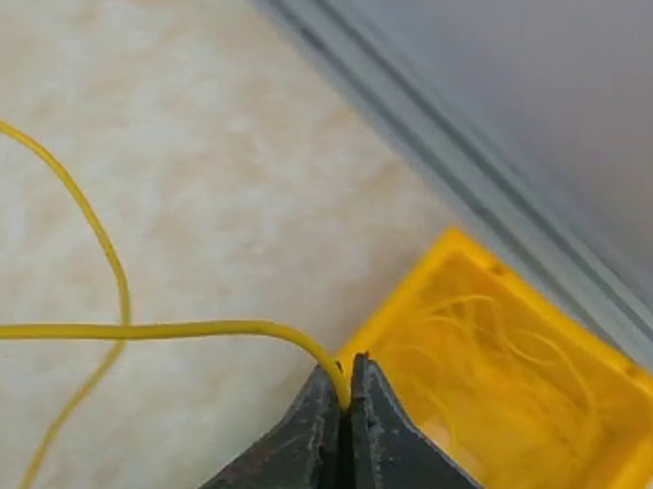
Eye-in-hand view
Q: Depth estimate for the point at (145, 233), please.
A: 477 mm
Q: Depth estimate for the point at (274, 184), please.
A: 489 mm
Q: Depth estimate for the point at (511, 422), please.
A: 436 mm
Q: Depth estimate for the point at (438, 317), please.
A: 439 mm
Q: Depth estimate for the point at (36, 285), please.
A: 465 mm
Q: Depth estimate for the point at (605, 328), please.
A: 479 mm
